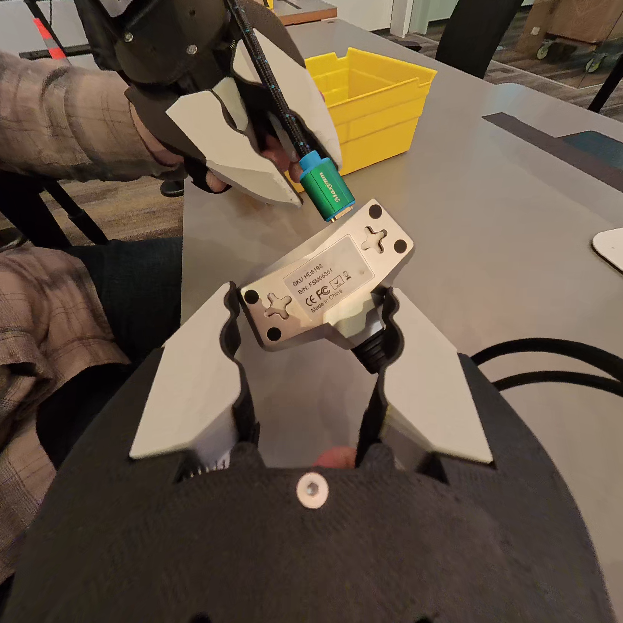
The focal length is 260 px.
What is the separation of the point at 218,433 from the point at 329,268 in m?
0.093

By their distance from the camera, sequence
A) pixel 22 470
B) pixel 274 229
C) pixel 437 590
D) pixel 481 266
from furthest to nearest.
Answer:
pixel 274 229 > pixel 481 266 > pixel 22 470 > pixel 437 590

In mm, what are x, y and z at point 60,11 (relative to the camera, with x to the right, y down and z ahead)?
(-2442, -2922, 2543)

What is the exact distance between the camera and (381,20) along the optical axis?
3847 millimetres

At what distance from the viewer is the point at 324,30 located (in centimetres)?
115.1

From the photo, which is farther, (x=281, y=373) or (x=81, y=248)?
(x=81, y=248)

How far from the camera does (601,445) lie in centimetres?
18.3

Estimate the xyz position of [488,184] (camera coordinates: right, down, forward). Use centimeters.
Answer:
(25.6, -18.4, 37.8)

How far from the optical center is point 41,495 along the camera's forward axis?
198mm

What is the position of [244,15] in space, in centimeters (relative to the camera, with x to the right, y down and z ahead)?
(-3.5, -15.7, 13.8)

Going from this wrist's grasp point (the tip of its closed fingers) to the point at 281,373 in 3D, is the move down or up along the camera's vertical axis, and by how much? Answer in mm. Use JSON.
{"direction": "down", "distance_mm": 70}

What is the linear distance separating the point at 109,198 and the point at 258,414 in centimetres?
224.3

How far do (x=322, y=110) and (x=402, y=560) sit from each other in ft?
0.583

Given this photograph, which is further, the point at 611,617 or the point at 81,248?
the point at 81,248

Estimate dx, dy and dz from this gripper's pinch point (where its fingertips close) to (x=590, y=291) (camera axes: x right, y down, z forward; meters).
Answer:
(0.275, -0.005, 0.105)

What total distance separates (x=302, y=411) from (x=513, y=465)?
0.555 feet

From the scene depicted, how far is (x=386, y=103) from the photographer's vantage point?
1.167 ft

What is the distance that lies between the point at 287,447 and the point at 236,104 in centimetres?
24.2

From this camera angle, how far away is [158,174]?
0.287 meters

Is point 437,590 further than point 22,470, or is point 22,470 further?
point 22,470

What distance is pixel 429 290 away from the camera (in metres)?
0.274

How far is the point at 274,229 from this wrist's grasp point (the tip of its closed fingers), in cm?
22.8

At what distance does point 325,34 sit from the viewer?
1.107 m

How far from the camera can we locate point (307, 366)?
234 mm

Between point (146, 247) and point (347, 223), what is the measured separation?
1.153 feet

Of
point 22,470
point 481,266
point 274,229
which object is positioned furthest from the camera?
point 274,229

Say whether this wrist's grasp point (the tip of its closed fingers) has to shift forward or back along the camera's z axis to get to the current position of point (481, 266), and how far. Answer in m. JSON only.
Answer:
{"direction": "forward", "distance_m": 0.136}
